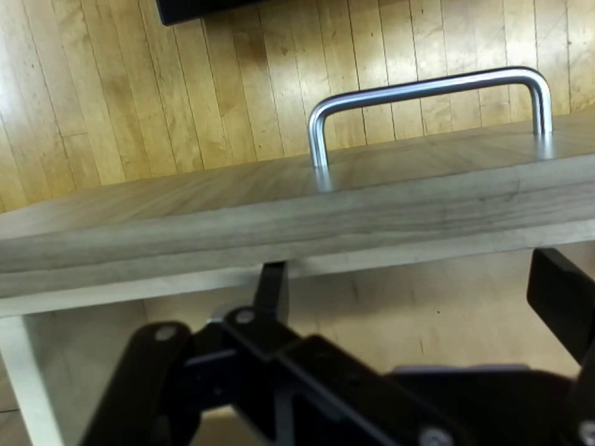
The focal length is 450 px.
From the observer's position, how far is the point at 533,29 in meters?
0.838

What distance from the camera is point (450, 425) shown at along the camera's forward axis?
0.236 ft

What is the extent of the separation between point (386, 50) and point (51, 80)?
0.699m

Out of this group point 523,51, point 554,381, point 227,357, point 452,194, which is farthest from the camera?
point 523,51

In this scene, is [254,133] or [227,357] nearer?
[227,357]

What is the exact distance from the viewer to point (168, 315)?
27.5cm

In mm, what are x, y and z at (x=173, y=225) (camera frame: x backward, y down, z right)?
(-149, 1, -40)

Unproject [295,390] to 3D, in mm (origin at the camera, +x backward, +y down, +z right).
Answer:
(-91, 34, 0)

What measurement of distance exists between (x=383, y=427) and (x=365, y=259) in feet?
0.249

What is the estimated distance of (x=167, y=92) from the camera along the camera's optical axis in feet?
3.145

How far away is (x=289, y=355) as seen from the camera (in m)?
0.094

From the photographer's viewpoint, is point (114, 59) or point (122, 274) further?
point (114, 59)

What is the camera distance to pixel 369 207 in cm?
14.0

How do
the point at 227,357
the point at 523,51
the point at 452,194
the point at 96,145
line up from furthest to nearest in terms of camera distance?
the point at 96,145 > the point at 523,51 > the point at 452,194 > the point at 227,357

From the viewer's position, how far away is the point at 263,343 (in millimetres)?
105

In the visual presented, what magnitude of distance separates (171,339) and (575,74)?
981 millimetres

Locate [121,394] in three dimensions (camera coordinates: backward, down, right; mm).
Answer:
(-92, 34, -34)

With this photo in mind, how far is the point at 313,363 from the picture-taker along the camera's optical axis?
0.299ft

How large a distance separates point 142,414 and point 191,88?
0.937m

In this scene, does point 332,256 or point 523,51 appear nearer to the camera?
point 332,256

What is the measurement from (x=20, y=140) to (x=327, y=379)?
3.734 feet

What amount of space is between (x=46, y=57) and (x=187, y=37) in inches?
12.01

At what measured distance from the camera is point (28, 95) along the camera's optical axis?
100.1 cm
